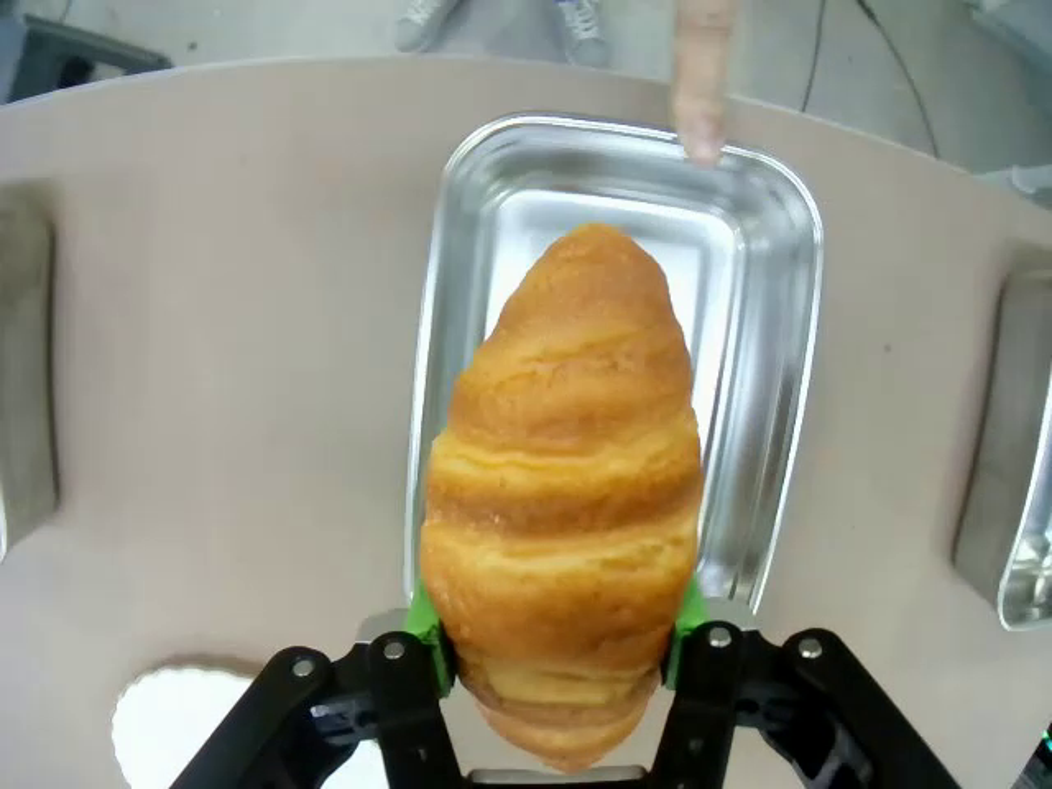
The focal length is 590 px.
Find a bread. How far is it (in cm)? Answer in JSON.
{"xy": [561, 535], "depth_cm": 10.3}
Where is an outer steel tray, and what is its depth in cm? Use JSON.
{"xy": [1003, 558], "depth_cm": 20.6}
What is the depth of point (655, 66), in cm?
102.5
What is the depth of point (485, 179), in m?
0.194
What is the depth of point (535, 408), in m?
0.102
